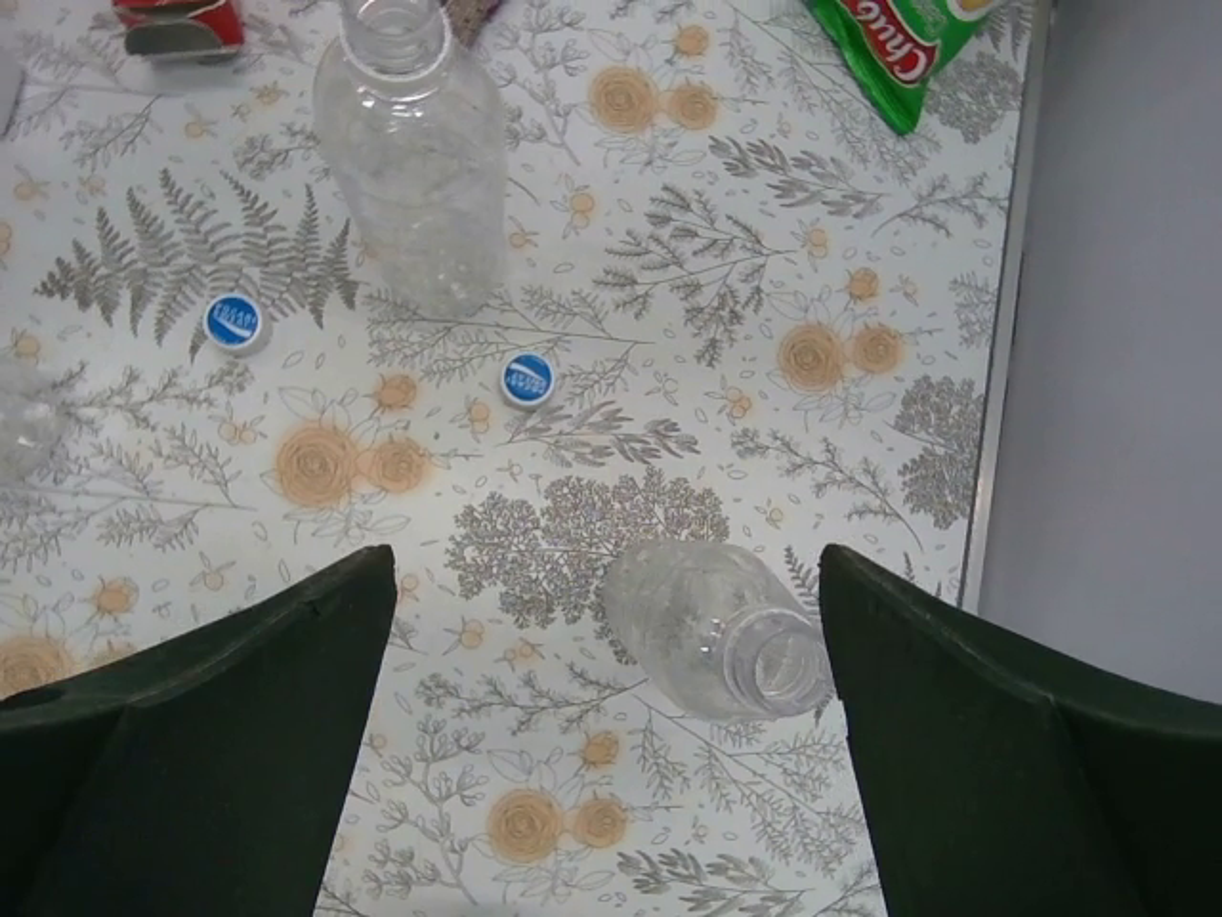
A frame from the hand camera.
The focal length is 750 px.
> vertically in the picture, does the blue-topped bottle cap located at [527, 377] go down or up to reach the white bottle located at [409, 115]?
up
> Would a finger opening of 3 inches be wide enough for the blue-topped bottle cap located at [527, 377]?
yes
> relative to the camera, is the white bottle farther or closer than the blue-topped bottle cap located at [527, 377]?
closer
